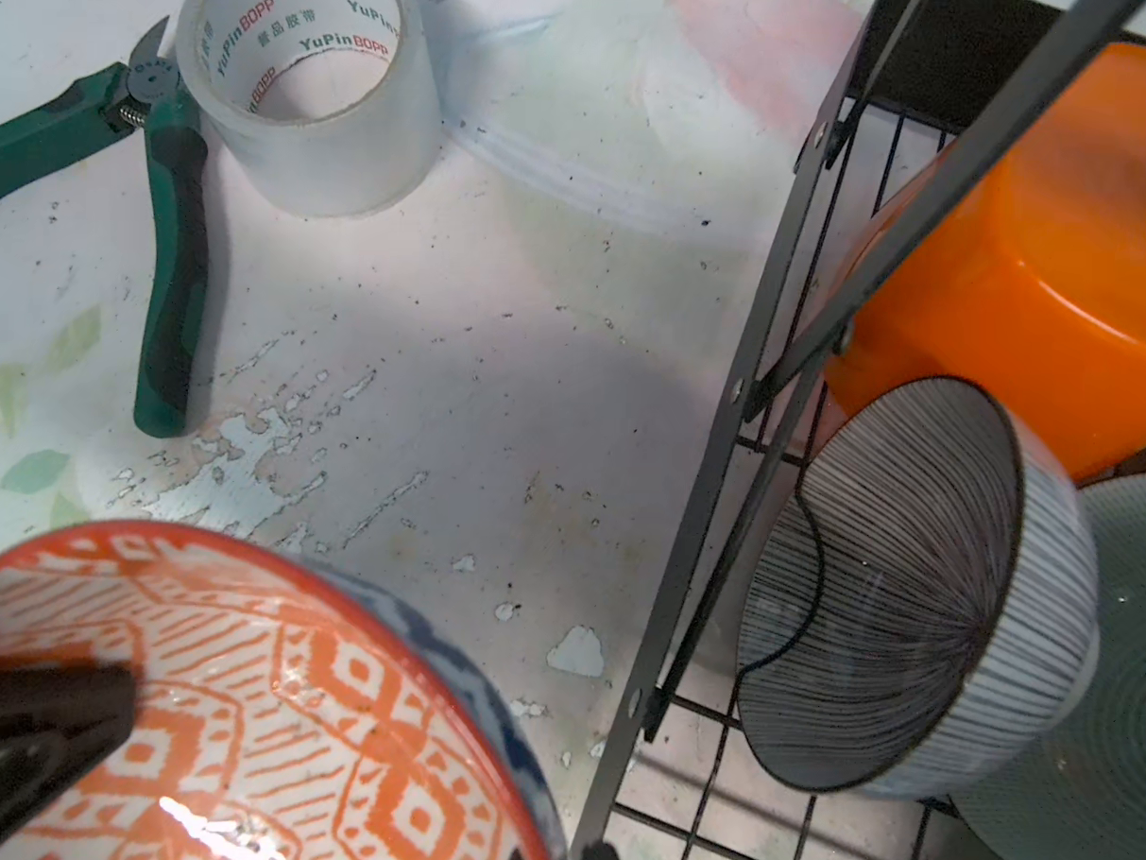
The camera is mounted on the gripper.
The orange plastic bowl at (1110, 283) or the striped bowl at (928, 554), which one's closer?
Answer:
orange plastic bowl
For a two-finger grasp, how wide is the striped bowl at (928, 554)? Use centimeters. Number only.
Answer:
10.6
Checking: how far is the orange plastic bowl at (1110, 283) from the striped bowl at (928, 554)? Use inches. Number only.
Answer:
3.2
